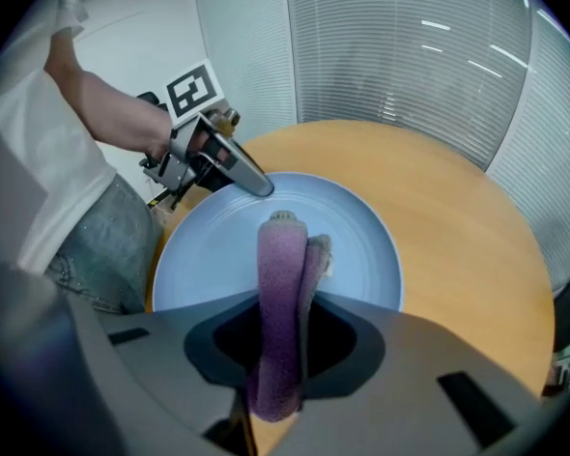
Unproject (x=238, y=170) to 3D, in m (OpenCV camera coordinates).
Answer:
(-0.058, -0.070, 0.165)

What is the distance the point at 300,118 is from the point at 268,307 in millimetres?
1080

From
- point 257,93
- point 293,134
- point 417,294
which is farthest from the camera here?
point 257,93

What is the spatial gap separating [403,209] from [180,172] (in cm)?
33.1

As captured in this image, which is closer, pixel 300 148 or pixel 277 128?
pixel 300 148

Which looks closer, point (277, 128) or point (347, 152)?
point (347, 152)

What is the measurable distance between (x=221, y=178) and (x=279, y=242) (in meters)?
0.179

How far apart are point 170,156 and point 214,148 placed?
0.065 m

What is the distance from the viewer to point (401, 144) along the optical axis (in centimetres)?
33.1

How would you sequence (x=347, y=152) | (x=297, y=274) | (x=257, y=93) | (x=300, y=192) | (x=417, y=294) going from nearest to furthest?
(x=297, y=274)
(x=417, y=294)
(x=300, y=192)
(x=347, y=152)
(x=257, y=93)

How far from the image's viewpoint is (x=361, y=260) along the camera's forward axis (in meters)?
0.143

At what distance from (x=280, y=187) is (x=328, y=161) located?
0.159m

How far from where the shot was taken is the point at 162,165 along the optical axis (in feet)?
0.504

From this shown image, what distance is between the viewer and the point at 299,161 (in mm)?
300

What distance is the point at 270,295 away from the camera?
0.268 feet

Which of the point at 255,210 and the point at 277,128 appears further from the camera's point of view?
the point at 277,128

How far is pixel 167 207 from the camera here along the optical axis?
4.899 feet

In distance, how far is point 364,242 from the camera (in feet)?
0.487

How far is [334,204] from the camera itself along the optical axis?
0.592 feet

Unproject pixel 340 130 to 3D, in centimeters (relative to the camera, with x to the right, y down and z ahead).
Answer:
(18.4, -32.2, 40.5)

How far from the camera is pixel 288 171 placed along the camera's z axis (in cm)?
28.1

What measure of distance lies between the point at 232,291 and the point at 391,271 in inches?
6.32

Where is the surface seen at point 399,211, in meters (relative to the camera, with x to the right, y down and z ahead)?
(0.181, -0.025, 0.192)
